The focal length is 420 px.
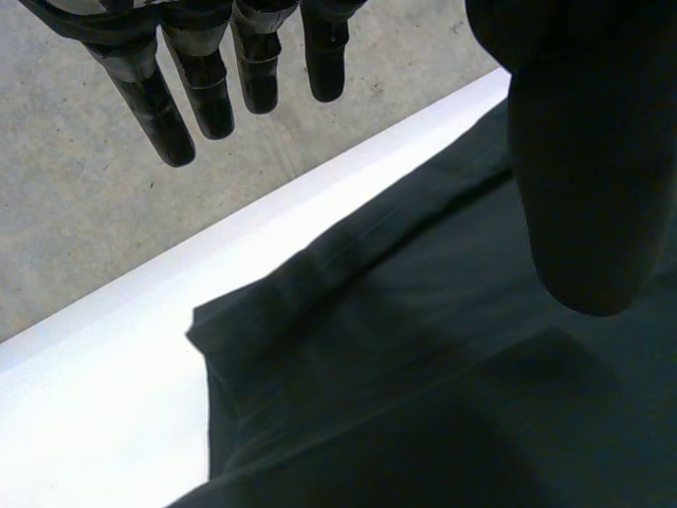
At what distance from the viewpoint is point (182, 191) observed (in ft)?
2.176

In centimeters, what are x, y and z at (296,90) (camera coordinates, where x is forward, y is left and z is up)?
(69.6, 7.2, 28.1)

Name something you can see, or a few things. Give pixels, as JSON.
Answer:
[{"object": "shorts", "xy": [402, 349]}]

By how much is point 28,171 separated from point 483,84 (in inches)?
30.09

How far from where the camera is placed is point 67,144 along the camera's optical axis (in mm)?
585

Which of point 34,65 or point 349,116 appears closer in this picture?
point 34,65

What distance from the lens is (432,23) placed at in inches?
30.19

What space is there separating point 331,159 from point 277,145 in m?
0.102

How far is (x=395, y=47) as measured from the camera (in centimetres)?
74.8

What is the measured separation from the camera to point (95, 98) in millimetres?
585

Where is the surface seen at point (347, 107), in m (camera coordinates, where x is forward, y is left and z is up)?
(0.740, -0.014, 0.268)

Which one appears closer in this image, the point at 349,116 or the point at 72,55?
the point at 72,55

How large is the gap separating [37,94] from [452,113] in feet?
1.997

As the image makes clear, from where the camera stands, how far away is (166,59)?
1.994 ft

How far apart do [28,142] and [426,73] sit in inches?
26.10

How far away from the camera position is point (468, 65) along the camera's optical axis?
819 millimetres

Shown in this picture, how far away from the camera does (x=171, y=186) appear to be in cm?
65.5
